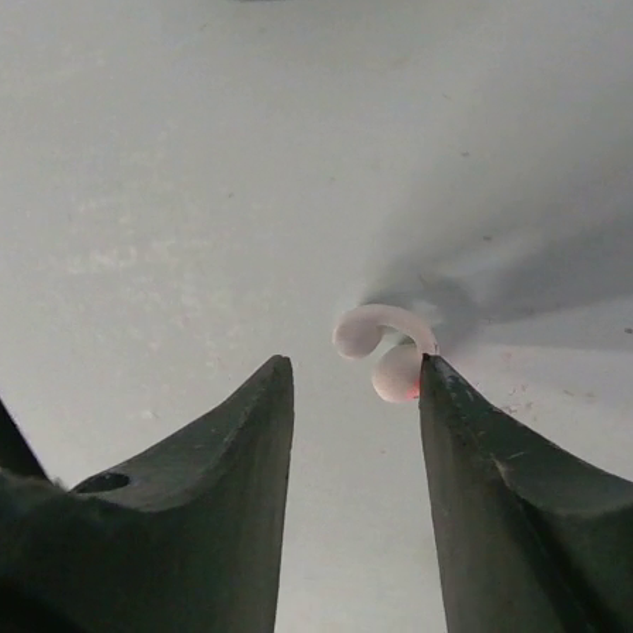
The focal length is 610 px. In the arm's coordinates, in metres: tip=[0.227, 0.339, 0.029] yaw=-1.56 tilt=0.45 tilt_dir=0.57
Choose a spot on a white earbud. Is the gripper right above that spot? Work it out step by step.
White earbud: at (363, 322)
Going straight down, the gripper lands at: (368, 338)
Offset right in the image ≈ -0.001 m
Offset up in the image ≈ 0.004 m
Image right, in the arm's axes = (cos(yaw), sin(yaw)) = (cos(-1.56), sin(-1.56)) = (0.011, -1.000)
Image up, in the arm's axes = (-sin(yaw), cos(yaw)) = (1.000, 0.011)
Move = offset right × image right + offset up × image up = -0.001 × (0.011, -1.000) + 0.004 × (1.000, 0.011) = (0.004, 0.001) m
Goal = tip + move = (0.227, 0.339) + (0.004, 0.001) = (0.231, 0.340) m
Distance to move = √(0.004² + 0.001²) = 0.004 m
Lined up (within 0.02 m)? 0.004 < 0.02, so yes
